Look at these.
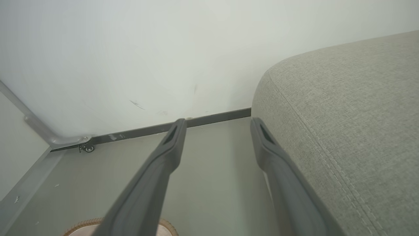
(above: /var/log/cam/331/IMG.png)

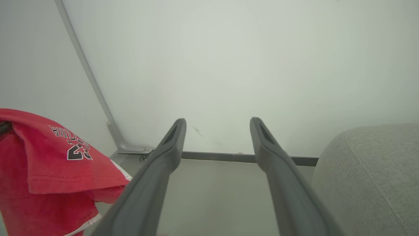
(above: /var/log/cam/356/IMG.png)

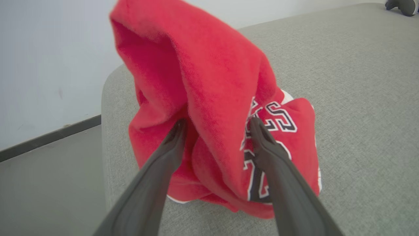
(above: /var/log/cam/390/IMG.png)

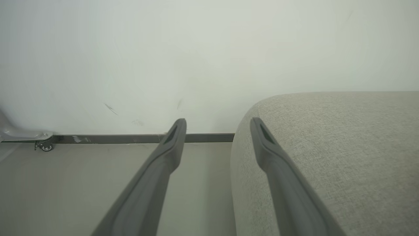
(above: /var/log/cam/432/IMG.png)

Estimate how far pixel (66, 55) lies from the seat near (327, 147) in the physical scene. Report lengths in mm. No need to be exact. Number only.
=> 765
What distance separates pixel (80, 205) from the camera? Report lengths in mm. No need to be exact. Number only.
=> 514
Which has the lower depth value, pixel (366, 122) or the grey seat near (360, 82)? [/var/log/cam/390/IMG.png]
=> pixel (366, 122)
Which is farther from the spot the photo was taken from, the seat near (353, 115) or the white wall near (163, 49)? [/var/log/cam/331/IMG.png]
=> white wall
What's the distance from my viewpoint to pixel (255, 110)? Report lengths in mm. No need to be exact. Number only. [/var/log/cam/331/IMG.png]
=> 393
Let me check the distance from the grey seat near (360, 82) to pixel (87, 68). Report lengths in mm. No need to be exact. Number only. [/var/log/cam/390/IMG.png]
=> 742
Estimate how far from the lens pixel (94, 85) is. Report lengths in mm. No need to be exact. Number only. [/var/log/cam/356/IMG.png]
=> 839
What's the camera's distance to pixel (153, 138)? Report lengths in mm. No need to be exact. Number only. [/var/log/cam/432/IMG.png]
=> 735
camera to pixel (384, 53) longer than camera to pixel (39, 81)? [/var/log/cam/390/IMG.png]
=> No.
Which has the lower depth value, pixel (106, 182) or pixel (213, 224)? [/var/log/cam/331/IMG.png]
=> pixel (213, 224)
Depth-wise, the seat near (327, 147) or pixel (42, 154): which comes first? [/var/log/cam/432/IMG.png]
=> seat near (327, 147)
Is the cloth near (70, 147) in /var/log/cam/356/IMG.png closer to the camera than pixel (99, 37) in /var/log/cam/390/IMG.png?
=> Yes.
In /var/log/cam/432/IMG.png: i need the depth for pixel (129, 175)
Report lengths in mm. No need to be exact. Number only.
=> 611
